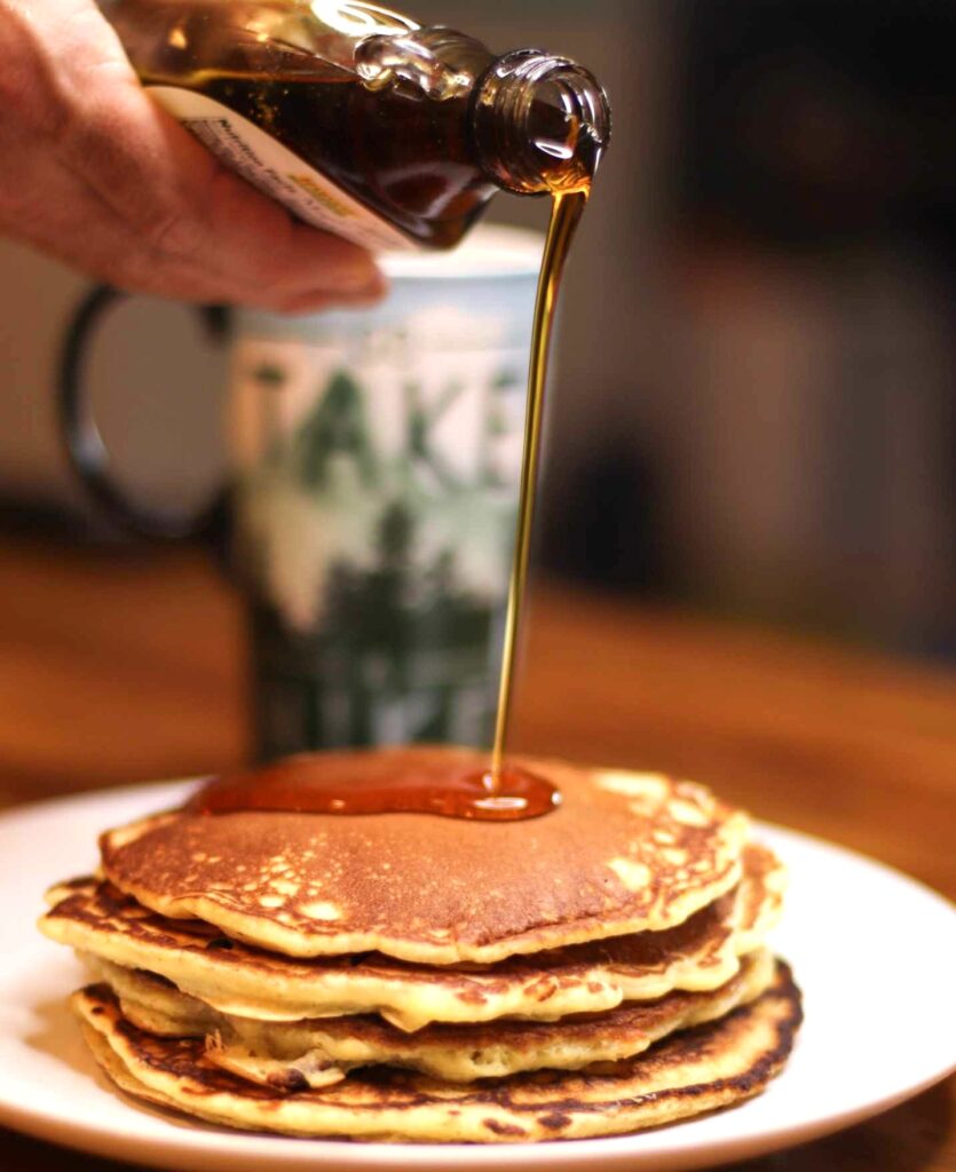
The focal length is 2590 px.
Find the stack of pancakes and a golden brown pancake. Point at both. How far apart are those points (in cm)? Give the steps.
Stack of pancakes: at (440, 966), depth ≈ 44.5 cm
Golden brown pancake: at (421, 984), depth ≈ 43.6 cm
Gap across the image ≈ 0.4 cm
Depth gap = 44.5 − 43.6 = 0.9 cm
Total distance = √(gap across the image² + depth gap²) = √(0.4² + 0.9²) = 1.0 cm
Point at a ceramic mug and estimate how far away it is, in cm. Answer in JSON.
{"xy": [365, 493], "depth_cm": 62.8}
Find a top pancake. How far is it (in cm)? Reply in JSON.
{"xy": [442, 869], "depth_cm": 45.9}
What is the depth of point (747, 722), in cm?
76.2
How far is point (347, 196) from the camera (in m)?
0.50
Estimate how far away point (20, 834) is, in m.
0.57
